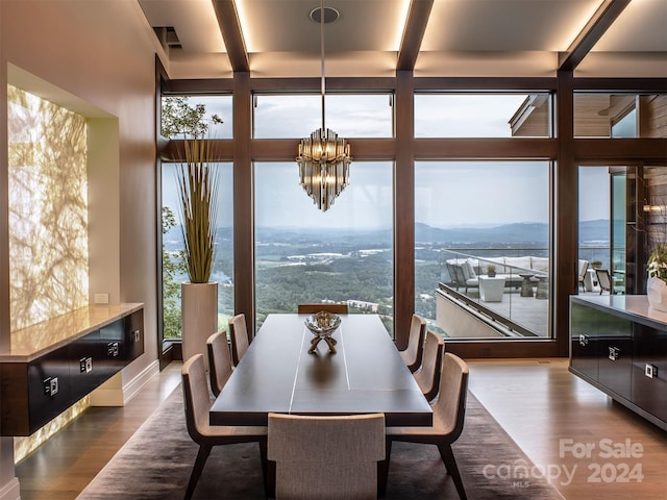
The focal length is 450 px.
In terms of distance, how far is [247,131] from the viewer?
498 cm

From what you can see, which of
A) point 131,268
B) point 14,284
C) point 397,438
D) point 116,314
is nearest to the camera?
point 397,438

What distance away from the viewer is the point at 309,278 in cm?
528

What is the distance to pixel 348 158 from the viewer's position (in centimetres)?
313

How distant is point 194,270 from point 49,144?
178 cm

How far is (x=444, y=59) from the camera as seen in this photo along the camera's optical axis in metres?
4.99

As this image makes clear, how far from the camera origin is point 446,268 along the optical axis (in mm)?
5254

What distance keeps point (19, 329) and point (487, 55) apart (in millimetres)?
5007

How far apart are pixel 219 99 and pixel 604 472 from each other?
4.82 m

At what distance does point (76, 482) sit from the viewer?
2596mm

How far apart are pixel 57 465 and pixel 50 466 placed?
40 mm

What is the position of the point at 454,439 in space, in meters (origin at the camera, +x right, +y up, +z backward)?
(0.62, -0.96, -2.30)

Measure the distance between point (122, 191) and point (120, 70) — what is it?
40.5 inches

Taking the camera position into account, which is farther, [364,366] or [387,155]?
[387,155]

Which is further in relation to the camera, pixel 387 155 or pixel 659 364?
pixel 387 155

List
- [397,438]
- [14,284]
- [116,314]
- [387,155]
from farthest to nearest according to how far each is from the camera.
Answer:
[387,155] > [116,314] > [14,284] > [397,438]

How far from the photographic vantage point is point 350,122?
5.10 metres

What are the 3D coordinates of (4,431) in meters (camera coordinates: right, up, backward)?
(-1.64, -0.91, -2.26)

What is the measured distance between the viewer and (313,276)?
529 centimetres

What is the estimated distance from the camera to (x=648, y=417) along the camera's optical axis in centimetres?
312

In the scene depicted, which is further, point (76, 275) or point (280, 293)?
point (280, 293)

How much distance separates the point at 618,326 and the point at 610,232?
6.96 ft

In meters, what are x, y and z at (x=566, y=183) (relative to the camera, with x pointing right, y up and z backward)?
(2.61, 0.74, -5.08)
